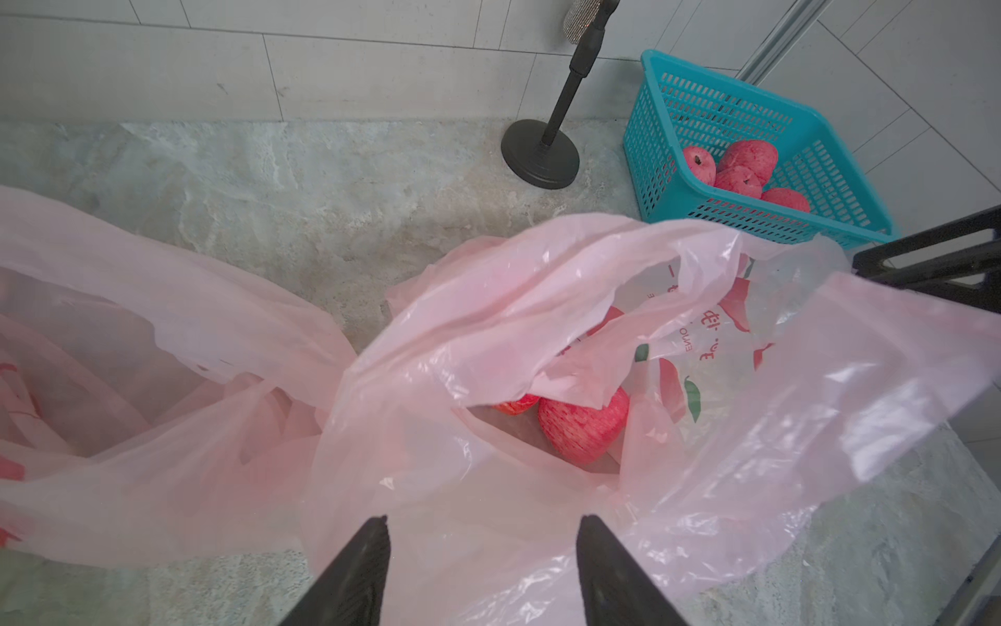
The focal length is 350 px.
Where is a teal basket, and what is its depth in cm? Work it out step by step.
Pixel: (693, 107)
Edge pixels: (625, 132), (859, 168)
Size in the image = sqrt((859 - 625)**2 + (168 - 132)**2) = 237 px
Actual size ~ 33.5 cm
Distance from the camera = focal length * actual size / size in the image = 350 * 33.5 / 237 = 49.5 cm
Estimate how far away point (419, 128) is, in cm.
44.4
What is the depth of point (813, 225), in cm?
43.7
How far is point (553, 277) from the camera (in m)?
0.185
